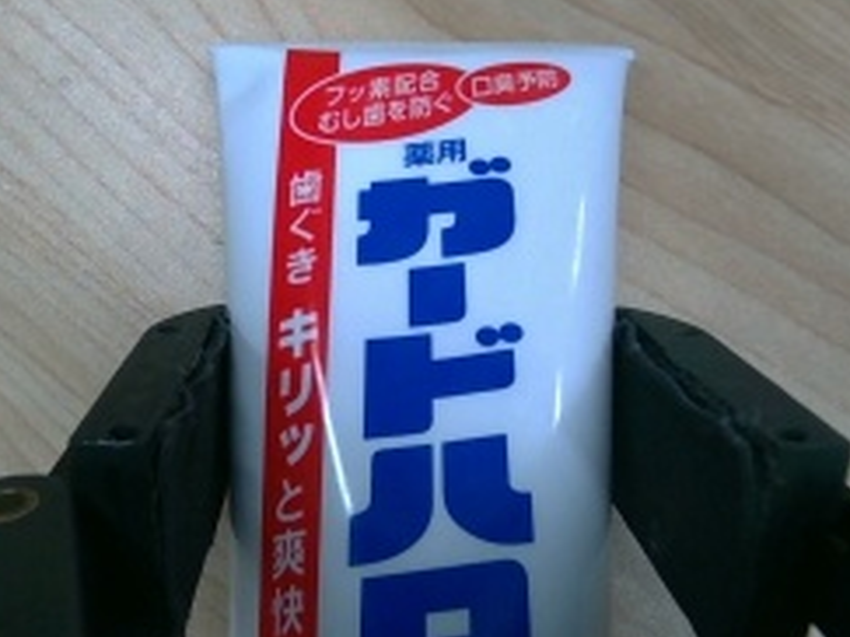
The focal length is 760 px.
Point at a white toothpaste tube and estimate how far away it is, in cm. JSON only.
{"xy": [421, 155], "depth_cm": 9.7}
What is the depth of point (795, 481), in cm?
6.3
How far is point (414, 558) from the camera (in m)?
0.079
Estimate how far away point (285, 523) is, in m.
0.082
